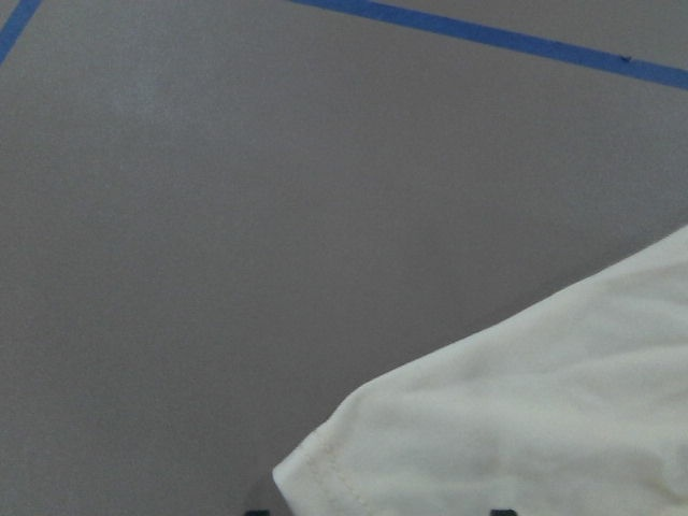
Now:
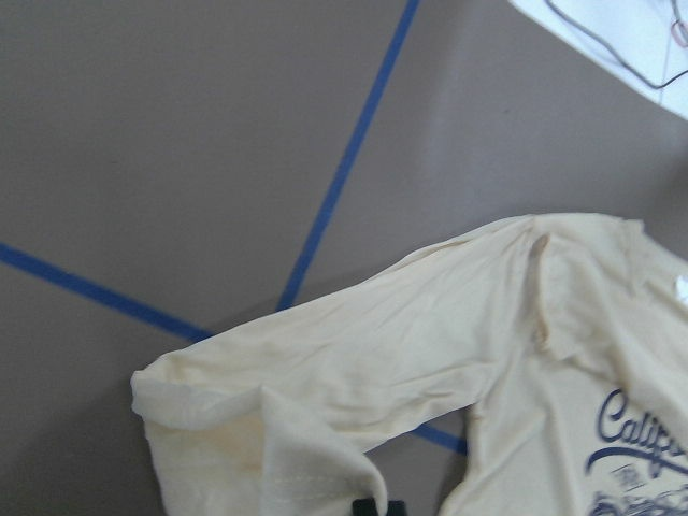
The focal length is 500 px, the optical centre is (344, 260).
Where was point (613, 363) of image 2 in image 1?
out of view
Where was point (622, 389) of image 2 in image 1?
out of view
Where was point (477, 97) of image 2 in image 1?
out of view
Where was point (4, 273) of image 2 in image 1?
[558, 73]
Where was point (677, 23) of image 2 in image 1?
out of view
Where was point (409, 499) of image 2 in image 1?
out of view
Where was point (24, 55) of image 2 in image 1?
out of view
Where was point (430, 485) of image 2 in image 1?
out of view
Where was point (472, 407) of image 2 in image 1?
out of view
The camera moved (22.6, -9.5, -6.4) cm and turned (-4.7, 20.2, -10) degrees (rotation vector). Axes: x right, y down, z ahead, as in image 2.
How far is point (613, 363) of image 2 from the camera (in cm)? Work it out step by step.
Same point in image 1: out of view, so can't triangulate
Depth ≈ 43.2 cm
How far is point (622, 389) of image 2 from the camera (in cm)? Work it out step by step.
Same point in image 1: out of view, so can't triangulate
Depth ≈ 43.3 cm
